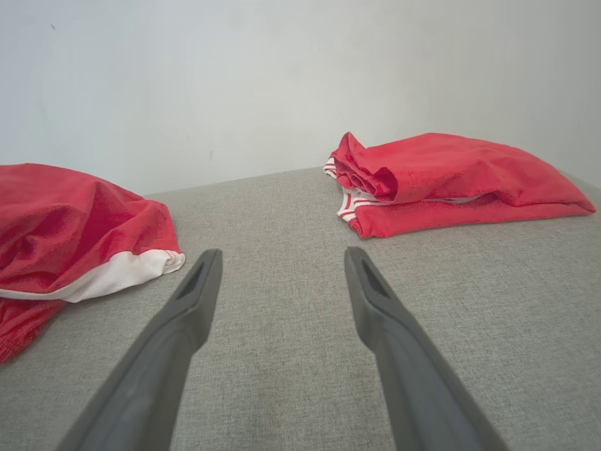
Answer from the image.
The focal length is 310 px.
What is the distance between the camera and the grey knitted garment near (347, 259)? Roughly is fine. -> not in frame
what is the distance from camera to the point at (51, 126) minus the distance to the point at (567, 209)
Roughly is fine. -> approx. 11 in
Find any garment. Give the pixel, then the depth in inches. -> (30, 232), 8 in
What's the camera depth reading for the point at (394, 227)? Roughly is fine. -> approx. 11 in
